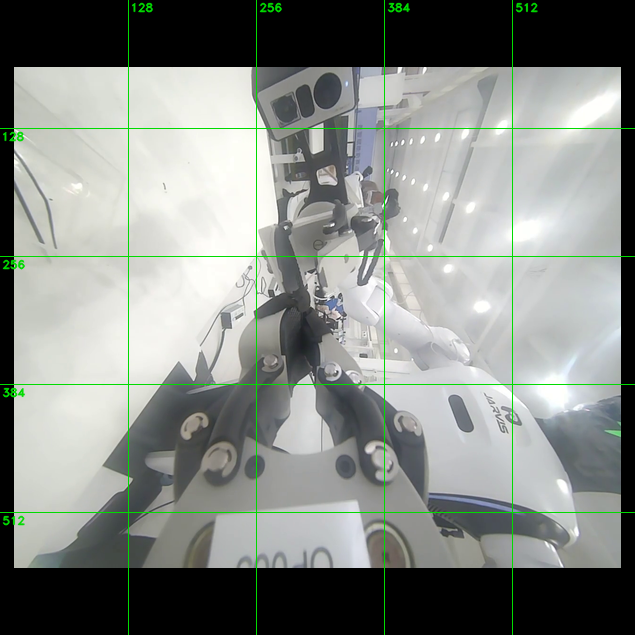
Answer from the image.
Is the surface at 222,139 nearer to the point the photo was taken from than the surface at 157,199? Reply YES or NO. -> NO
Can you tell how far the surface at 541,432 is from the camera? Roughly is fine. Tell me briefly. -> 15 inches.
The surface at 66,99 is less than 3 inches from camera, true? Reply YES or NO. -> NO
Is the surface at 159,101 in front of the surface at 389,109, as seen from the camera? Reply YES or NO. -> YES
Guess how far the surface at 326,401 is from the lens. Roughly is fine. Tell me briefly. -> Approximately 3 inches.
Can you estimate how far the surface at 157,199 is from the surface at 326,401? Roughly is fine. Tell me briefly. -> About 13 inches, straight-line.
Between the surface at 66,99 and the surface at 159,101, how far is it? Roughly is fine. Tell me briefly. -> Looks like 5 inches.
